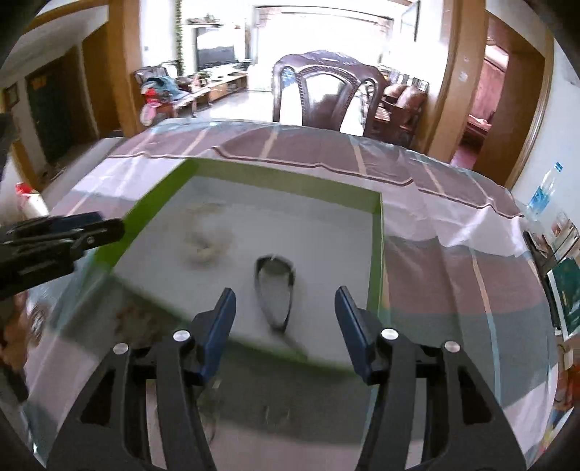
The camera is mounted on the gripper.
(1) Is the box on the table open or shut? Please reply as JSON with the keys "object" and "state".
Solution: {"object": "box", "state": "open"}
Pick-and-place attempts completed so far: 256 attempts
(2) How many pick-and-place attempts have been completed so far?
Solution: So far, 256 attempts have been completed.
(3) Roughly how far is the spot at pixel <257, 114> from the spot at pixel <404, 255> in the actual scene, in meters? Number only.
Solution: 3.153
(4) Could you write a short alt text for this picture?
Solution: Black gripper fingers reach toward an open, green-edged box holding a black band on a table with a striped cloth.
(5) How far from the camera would you say the spot at pixel <455, 273> is, in meters? Number only.
Solution: 0.261
(6) distance camera the spot at pixel <259, 298>
I need it in meters. Number only.
Solution: 0.235
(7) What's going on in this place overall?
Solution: A gripper with black fingers is held over a table covered with a striped cloth, where a shallow container has a dark looped band inside. Behind the table are a carved wooden chair and a bright window, with doorways leading off to other rooms.
(8) From the camera, how far is the black watch at <274, 290>, in meters? Number only.
Solution: 0.240
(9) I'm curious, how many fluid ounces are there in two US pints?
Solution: Two US pints make 32 US fluid ounces.
